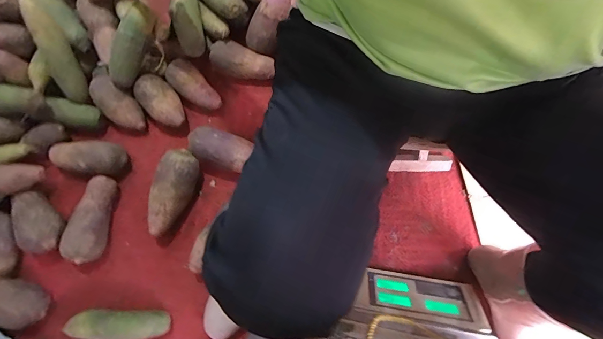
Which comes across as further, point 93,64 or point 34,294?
point 93,64

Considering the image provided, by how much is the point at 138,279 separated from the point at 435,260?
595mm

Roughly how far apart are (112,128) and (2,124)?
198mm

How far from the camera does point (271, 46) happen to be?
2.270 feet

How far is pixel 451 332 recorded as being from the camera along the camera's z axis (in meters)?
0.502

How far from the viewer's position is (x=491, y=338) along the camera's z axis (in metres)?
0.487

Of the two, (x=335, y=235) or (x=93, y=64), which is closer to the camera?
(x=335, y=235)

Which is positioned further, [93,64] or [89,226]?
[93,64]

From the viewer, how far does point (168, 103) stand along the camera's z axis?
0.661 metres

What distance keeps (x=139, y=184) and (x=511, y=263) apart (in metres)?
0.731

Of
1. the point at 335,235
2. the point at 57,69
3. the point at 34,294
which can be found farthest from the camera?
the point at 57,69

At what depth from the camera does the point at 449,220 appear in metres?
0.642

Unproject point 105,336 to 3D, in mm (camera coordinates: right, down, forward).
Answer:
(-348, 297, 559)

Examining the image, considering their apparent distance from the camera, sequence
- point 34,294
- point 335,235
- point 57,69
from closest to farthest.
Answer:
point 335,235, point 34,294, point 57,69

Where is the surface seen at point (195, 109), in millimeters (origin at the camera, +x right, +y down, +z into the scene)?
(-250, -142, 732)

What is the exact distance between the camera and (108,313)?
57.1 centimetres

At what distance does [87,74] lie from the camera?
697 mm

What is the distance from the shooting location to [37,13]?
61.0cm

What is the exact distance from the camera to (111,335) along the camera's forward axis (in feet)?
1.834

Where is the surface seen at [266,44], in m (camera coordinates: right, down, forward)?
(-0.078, -0.281, 0.691)

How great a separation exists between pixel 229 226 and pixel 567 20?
0.263 m

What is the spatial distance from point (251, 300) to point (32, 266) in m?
0.626

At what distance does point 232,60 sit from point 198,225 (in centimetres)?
36.3
